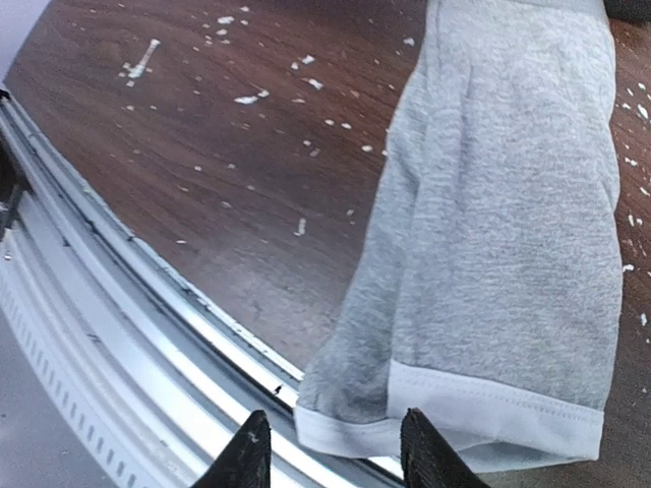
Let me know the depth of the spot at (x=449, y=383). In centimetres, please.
10.2 centimetres

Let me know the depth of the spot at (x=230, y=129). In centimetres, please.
16.3 centimetres

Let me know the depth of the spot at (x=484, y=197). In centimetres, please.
11.5 centimetres

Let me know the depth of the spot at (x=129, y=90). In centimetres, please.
19.1 centimetres

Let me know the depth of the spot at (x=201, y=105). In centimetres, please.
17.0 centimetres

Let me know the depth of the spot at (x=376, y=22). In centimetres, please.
14.8 centimetres

